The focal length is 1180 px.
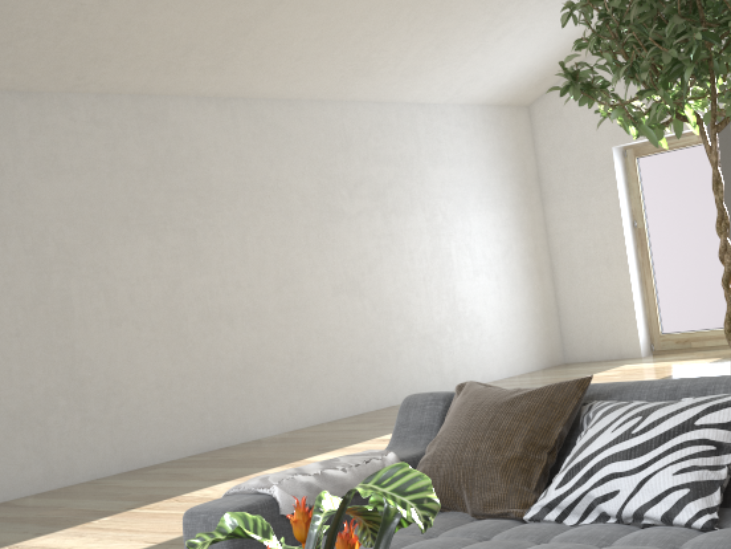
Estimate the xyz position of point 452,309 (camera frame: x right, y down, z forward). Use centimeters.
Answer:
(84, 34, 1129)

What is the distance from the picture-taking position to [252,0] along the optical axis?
8590mm

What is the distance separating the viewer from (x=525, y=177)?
1227 cm

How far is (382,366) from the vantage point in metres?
10.6

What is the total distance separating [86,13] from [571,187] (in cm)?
577

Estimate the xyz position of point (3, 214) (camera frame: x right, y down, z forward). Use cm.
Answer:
(-245, -41, 838)

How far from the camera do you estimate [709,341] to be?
1130 centimetres

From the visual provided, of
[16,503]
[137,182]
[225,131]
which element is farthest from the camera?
[225,131]

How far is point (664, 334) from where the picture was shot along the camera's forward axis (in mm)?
11677

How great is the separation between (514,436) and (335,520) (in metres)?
1.67

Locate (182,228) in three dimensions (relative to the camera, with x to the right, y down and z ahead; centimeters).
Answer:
(-140, -35, 934)

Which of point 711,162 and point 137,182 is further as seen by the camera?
point 137,182

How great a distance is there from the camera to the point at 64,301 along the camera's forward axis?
8.61 meters

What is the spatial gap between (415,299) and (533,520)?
8.20 meters

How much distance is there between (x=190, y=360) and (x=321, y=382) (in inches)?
51.7

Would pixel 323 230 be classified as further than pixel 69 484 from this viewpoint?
Yes

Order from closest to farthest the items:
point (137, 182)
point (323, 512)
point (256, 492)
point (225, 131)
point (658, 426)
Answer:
point (323, 512) → point (658, 426) → point (256, 492) → point (137, 182) → point (225, 131)

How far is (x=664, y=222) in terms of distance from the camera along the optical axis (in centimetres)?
1159

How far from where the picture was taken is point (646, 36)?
9.87 feet

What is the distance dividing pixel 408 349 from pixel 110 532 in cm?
498

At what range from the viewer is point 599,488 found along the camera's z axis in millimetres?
2648

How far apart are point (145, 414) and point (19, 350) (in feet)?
3.50

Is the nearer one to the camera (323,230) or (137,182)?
(137,182)
